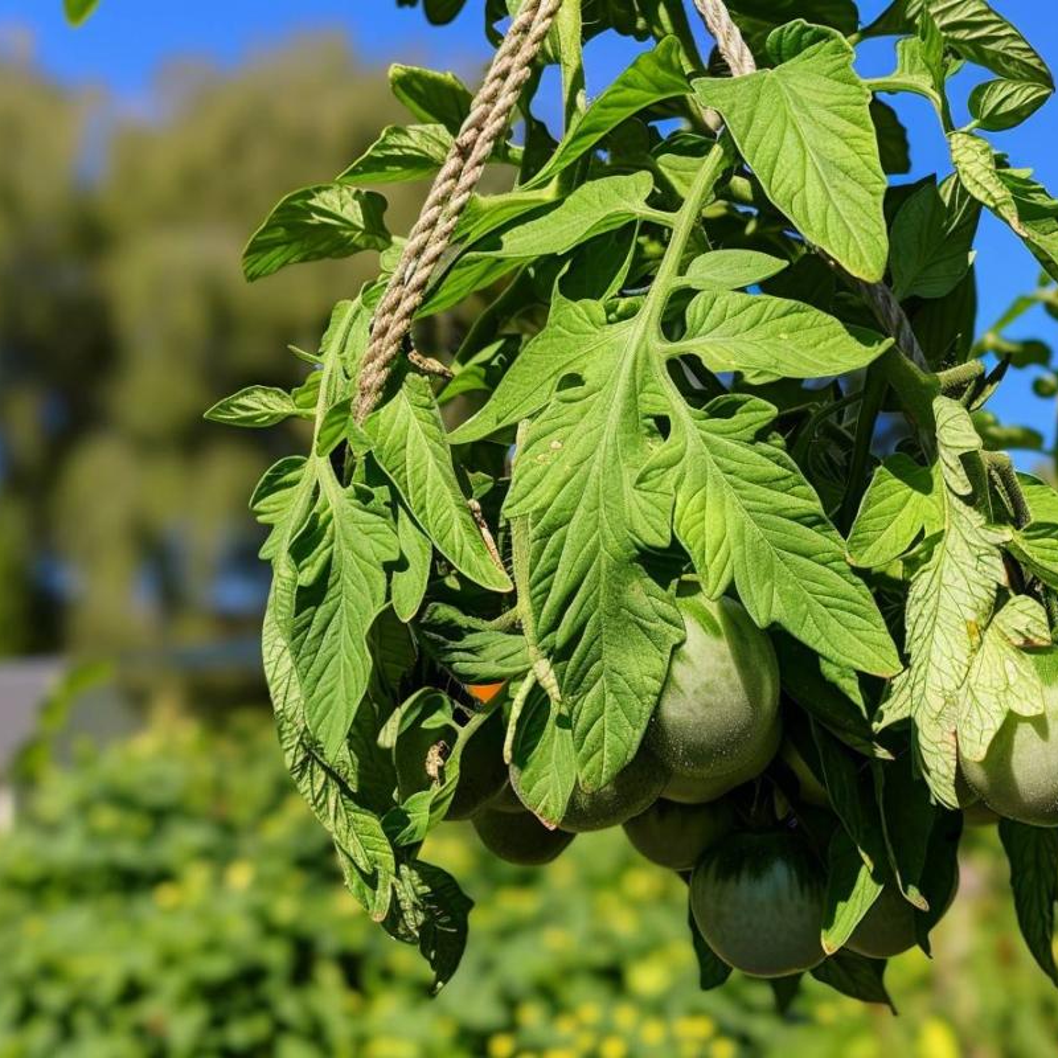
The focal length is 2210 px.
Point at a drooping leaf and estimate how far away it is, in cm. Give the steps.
Location: (766, 532)
Endpoints: (677, 418), (881, 675)
Apparent span = sqrt((881 - 677)^2 + (675 - 418)^2) = 328 px
True span ≈ 9.5 cm
Distance = focal length * true span / apparent span = 2210 * 9.5 / 328 = 64.0 cm
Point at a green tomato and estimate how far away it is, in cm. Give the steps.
Location: (716, 701)
Endpoints: (706, 800), (726, 598)
Apparent span = sqrt((726 - 706)^2 + (800 - 598)^2) = 203 px
True span ≈ 6.1 cm
Distance = focal length * true span / apparent span = 2210 * 6.1 / 203 = 66.4 cm
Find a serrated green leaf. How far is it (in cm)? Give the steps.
Location: (598, 552)
Endpoints: (605, 784), (607, 327)
Apparent span = sqrt((607 - 605)^2 + (784 - 327)^2) = 457 px
True span ≈ 13.2 cm
Distance = focal length * true span / apparent span = 2210 * 13.2 / 457 = 63.8 cm
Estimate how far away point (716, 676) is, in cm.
66.4
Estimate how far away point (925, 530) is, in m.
0.676
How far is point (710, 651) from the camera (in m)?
0.666
